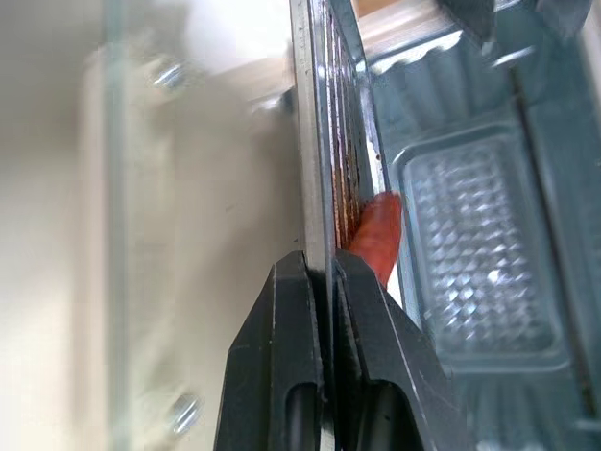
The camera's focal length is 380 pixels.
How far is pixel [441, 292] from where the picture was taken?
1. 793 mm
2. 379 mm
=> 2. 379 mm
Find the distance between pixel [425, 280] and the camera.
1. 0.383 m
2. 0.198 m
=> 1. 0.383 m
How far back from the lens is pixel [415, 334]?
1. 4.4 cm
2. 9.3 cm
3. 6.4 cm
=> 3. 6.4 cm
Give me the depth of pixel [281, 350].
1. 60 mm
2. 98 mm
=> 1. 60 mm
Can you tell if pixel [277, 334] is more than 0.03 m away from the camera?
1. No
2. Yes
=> 2. Yes
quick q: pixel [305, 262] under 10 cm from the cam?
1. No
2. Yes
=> 2. Yes
